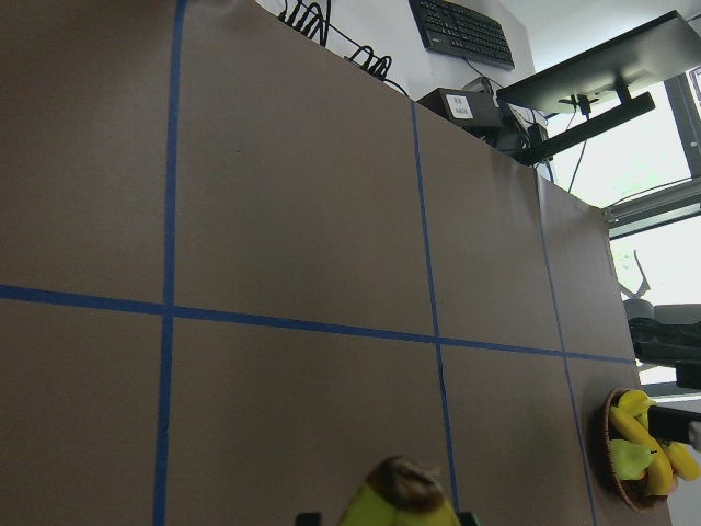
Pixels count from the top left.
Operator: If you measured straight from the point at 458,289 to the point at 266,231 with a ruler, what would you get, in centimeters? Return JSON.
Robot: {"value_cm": 35.1}
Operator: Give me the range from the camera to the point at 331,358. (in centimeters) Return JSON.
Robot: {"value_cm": 56.9}
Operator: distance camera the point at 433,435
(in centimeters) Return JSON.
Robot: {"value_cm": 65.5}
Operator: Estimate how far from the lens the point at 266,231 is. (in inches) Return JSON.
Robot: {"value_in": 21.7}
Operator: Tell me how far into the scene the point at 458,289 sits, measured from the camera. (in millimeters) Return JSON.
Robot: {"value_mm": 779}
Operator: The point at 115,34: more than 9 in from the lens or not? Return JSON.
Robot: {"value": true}
